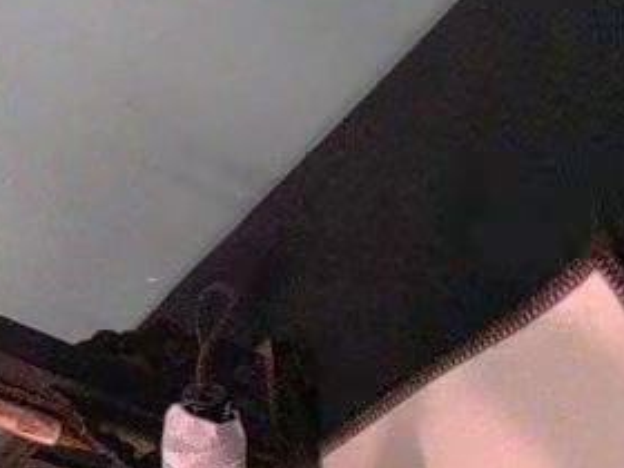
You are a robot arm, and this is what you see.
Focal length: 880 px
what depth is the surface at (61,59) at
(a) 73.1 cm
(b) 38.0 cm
(b)
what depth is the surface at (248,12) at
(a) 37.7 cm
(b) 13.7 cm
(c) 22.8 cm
(a)
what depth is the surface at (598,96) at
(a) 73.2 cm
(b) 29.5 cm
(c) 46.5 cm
(b)
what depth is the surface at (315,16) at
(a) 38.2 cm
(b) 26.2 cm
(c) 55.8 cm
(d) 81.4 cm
(a)
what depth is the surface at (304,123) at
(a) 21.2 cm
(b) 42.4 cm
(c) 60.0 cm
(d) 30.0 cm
(b)
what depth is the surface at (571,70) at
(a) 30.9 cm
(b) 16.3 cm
(a)
